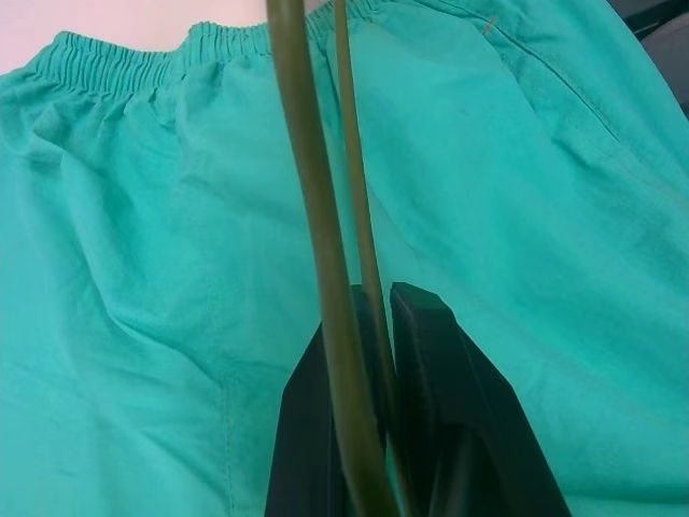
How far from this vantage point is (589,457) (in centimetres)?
12.5

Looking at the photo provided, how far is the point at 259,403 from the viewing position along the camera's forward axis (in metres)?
0.148

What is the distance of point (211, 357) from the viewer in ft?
0.511

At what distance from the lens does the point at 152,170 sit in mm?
188

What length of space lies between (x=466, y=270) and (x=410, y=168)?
44mm

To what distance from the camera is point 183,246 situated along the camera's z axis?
17.1cm

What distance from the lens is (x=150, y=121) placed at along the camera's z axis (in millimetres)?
195

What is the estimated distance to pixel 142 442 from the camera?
14.8cm

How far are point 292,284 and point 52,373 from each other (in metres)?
0.102

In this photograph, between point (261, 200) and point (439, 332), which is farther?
point (261, 200)

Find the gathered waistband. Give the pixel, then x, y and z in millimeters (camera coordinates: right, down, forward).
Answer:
(120,71), at (-110, -93, 206)

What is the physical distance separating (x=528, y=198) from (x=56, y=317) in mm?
189

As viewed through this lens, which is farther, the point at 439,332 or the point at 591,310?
the point at 591,310

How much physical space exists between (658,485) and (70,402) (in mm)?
199

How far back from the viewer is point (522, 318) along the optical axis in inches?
5.62

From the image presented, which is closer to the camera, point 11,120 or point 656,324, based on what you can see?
point 656,324

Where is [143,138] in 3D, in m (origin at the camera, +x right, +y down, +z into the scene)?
(-0.092, -0.057, 0.194)

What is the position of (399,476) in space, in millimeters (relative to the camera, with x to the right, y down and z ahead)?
(10, 37, 73)
